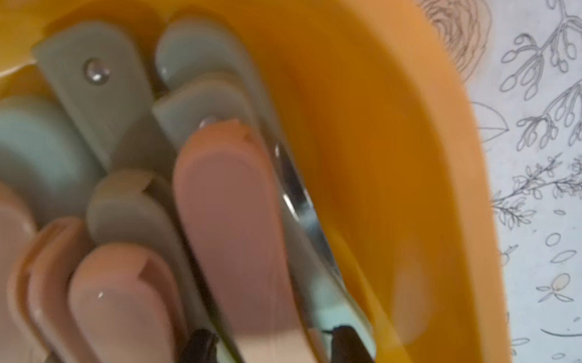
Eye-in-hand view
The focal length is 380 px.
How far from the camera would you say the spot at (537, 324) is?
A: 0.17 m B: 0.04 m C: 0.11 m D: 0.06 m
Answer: A
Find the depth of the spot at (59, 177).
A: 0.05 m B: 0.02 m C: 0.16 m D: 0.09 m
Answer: D
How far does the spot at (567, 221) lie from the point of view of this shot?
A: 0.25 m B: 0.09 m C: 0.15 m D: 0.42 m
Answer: C
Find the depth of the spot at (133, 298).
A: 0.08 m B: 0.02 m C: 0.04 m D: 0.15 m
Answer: A
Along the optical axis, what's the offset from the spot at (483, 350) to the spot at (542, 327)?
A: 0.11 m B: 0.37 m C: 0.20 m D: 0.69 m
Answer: A
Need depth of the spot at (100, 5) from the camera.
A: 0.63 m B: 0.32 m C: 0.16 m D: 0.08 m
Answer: D
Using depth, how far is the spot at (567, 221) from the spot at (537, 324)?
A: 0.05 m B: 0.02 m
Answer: A
